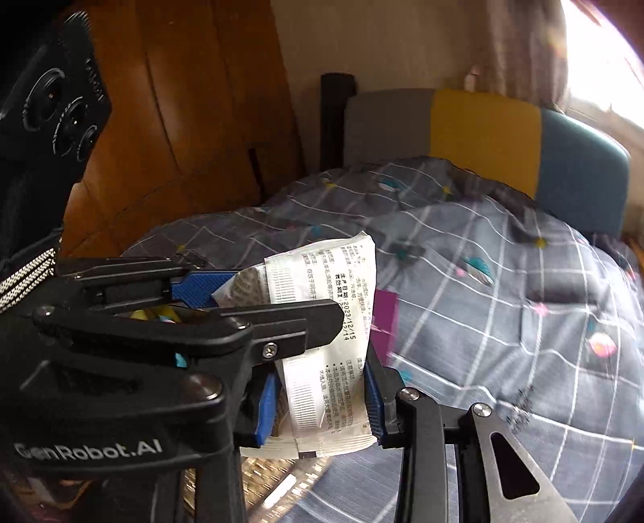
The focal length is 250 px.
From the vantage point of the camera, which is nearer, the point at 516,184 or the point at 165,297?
the point at 165,297

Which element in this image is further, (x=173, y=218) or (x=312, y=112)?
(x=312, y=112)

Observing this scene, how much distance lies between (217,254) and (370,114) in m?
0.757

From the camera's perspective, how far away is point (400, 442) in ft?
0.209

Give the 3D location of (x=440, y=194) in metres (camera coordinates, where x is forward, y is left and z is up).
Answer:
(0.655, -0.364, 0.263)

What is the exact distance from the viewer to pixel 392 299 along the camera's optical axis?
0.212 m

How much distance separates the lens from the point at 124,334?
4.5 centimetres

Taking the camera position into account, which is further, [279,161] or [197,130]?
[279,161]

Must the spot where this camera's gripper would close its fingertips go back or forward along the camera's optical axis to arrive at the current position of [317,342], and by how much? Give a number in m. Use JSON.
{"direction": "back", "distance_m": 0.034}

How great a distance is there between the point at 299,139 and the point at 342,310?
4.952 feet

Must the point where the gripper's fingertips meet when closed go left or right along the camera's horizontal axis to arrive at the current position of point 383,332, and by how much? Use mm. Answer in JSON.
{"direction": "right", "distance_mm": 53}

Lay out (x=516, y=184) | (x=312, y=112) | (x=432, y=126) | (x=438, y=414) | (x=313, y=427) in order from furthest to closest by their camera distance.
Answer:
(x=312, y=112)
(x=432, y=126)
(x=516, y=184)
(x=313, y=427)
(x=438, y=414)

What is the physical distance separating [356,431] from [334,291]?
68 millimetres

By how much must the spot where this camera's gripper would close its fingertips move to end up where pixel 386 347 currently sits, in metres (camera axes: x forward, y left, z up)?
(0.072, -0.056, -0.020)

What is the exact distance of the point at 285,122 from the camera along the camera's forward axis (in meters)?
1.203

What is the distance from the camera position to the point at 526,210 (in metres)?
0.499

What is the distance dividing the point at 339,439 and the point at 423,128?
2.919 feet

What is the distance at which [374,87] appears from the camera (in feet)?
2.780

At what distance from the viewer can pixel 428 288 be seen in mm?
406

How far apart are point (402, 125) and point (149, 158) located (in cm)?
99.8

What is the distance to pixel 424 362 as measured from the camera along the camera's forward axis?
0.991 feet

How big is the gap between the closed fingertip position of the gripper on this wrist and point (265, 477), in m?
0.124

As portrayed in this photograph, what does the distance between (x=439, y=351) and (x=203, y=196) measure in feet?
3.704

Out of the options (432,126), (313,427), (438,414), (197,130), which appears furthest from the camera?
(197,130)

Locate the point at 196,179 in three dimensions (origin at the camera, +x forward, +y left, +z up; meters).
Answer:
(0.961, 0.566, 0.467)

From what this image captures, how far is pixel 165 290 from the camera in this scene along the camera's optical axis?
0.348 feet

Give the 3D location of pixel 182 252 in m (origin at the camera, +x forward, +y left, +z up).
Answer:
(0.654, 0.412, 0.086)
